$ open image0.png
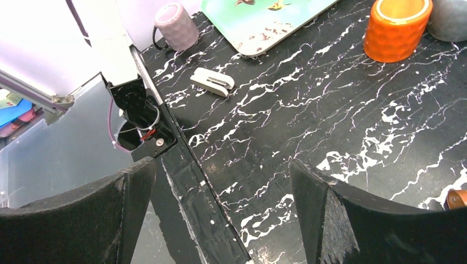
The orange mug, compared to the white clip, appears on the right side in the image.
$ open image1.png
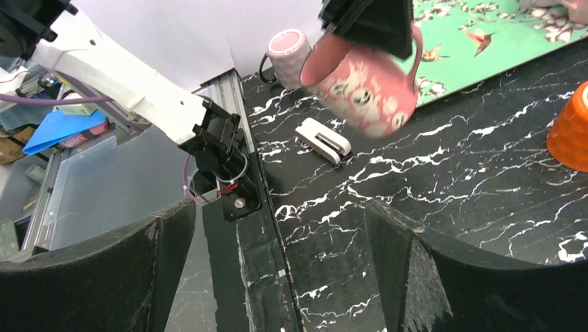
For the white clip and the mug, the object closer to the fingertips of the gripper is the mug.
